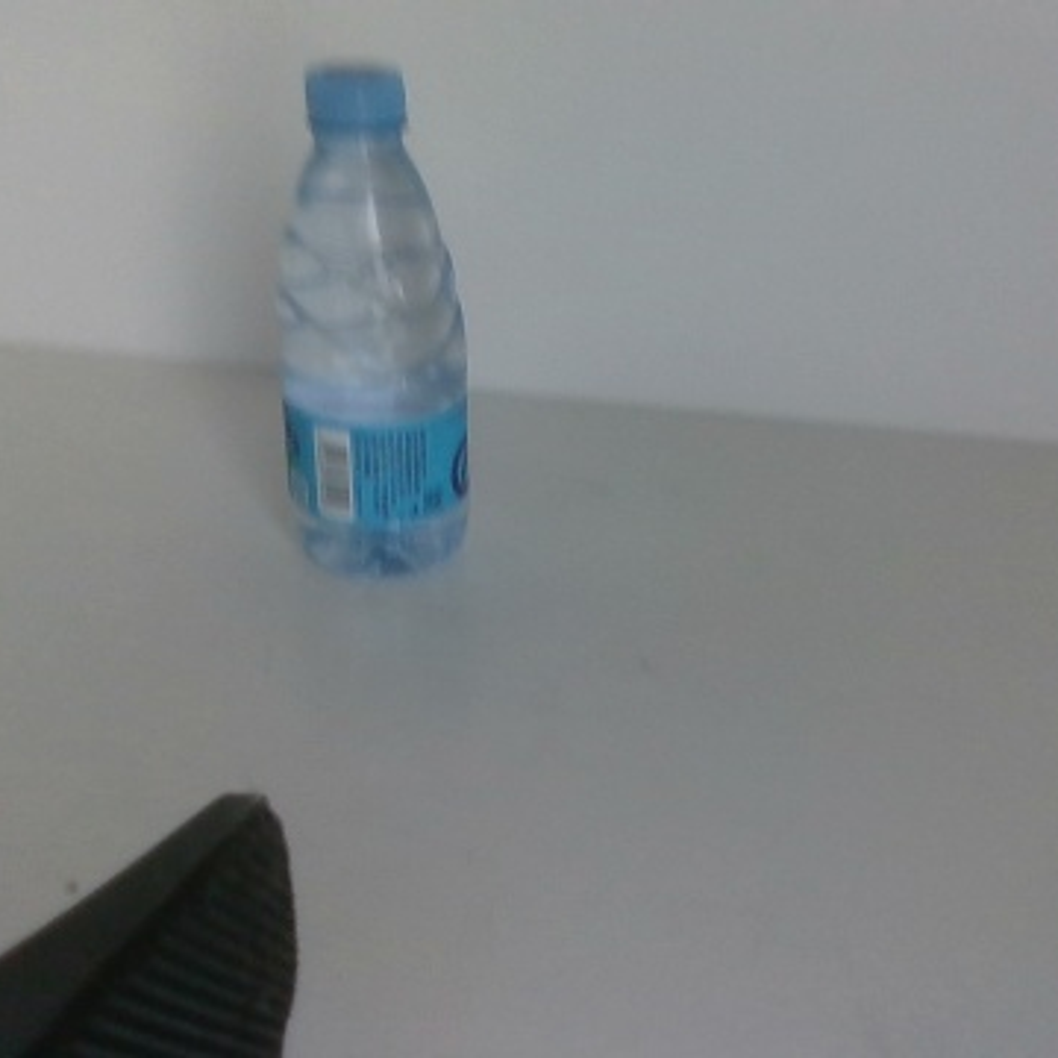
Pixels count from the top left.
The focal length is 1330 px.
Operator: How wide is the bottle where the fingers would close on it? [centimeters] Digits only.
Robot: 5.9
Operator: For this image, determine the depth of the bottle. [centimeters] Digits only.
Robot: 44.7
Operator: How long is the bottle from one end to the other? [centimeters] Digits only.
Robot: 17.4
